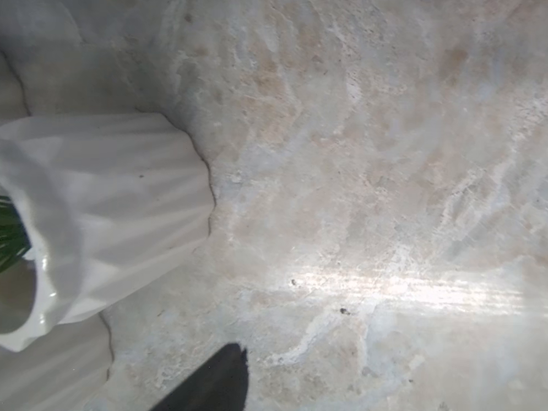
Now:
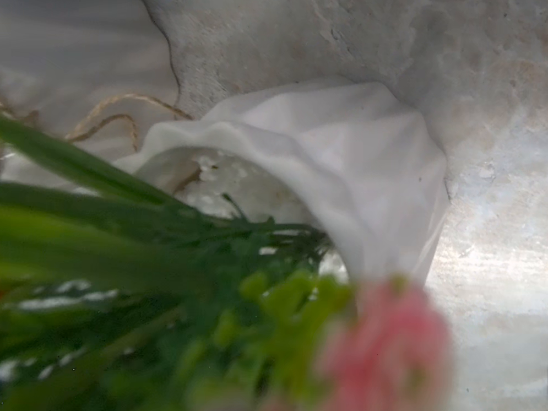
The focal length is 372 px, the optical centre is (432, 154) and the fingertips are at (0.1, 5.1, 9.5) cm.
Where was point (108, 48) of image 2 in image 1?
out of view
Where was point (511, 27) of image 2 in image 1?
[238, 74]
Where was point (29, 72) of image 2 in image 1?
out of view
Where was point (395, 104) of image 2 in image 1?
[157, 128]
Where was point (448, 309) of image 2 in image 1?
[225, 290]
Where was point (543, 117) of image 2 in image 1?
[266, 137]
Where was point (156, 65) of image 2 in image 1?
[8, 101]
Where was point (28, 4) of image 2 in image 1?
out of view
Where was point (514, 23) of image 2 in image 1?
[239, 71]
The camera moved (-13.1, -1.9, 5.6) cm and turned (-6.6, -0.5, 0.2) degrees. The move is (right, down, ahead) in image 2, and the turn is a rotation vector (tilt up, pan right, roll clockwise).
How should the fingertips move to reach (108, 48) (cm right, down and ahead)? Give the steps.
In image 1: out of view, so can't triangulate
Estimated depth: about 14.9 cm
Right of the camera: about -13.0 cm
Down from the camera: about -4.0 cm
From the fingertips = (right, down, depth) - fingertips = (-13.0, -4.0, 14.9) - (0.1, 5.1, 9.5) = (-13.1, -9.1, 5.4) cm
Is that point where the fingertips would close? no
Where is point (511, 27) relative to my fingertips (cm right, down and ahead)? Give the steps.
In image 1: (238, 74)
Lens distortion: small
With the camera's turn undone = (238, 74) rotated by (6.6, 0.5, -0.2) degrees = (236, 29)
Disparity in x = 236 - 511 = -275 px
Pixels from centre = 236 - 432 = -196 px
Depth = (focal length * move right - pixels from centre * move ahead) / disparity = (372 * (-13.1) - (-196) * 5.6) / (-275) = (-4873.2 - (-1097.6)) / (-275) = -3775.6 / (-275) = 13.7 cm
Right of the camera: about 2.9 cm
Down from the camera: about -4.3 cm
From the fingertips = (right, down, depth) - fingertips = (2.9, -4.3, 13.7) - (0.1, 5.1, 9.5) = (2.8, -9.4, 4.2) cm
Is that point where the fingertips would close? no
